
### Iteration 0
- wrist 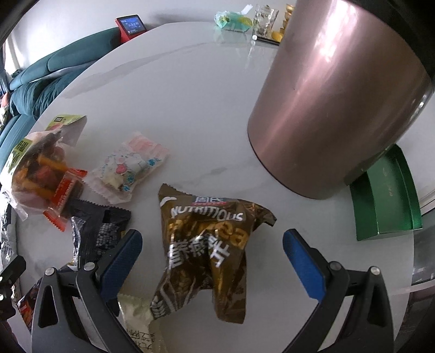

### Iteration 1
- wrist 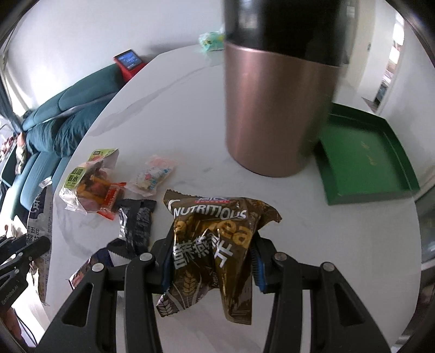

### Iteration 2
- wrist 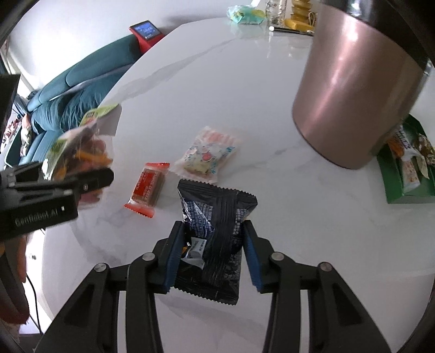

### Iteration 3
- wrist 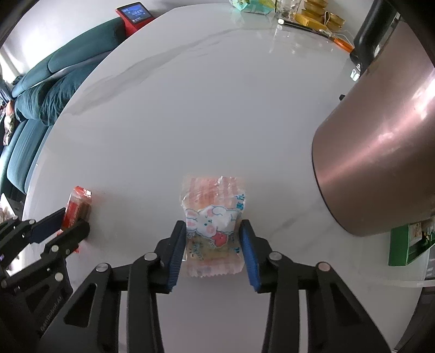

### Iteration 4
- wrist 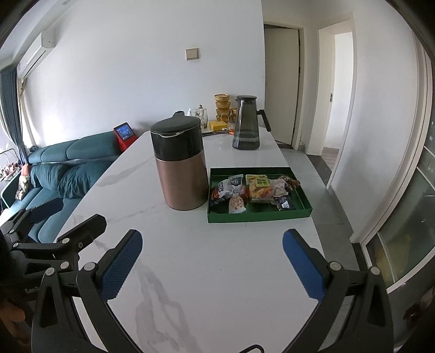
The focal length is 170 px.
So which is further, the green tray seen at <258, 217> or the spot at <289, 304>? green tray seen at <258, 217>
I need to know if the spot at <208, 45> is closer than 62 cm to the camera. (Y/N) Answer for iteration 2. Y
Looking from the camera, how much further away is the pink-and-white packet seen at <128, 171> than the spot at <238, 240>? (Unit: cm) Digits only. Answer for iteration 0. 3.7
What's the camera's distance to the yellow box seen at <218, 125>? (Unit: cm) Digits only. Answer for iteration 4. 93.6
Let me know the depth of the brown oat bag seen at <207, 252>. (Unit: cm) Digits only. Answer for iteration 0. 8.3
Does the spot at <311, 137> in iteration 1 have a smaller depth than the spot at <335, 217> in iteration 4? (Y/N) Y
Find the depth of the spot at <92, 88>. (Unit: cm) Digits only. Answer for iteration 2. 68.7
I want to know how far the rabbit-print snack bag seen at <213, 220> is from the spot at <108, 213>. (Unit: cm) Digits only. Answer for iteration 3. 9.7
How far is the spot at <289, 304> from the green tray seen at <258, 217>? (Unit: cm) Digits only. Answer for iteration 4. 23.4
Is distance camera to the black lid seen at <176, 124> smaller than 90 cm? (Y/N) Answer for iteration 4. Y
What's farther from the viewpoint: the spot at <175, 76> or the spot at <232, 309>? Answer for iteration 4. spot at <175, 76>
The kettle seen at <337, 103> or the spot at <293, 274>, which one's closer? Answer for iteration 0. kettle seen at <337, 103>
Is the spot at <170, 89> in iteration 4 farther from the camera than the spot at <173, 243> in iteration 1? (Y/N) Y
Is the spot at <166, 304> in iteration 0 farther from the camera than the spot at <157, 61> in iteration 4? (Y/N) N
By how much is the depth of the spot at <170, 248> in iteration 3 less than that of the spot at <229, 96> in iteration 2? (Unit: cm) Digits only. 13.6
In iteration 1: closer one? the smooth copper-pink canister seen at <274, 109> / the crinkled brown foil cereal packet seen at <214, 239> crinkled brown foil cereal packet
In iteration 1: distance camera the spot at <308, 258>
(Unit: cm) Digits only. 16.6
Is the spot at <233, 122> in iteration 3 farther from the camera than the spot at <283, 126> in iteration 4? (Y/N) N
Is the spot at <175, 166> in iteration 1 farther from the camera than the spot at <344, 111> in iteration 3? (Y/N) Y
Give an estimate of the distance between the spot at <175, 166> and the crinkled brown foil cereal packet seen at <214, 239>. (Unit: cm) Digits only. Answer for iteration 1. 19.0
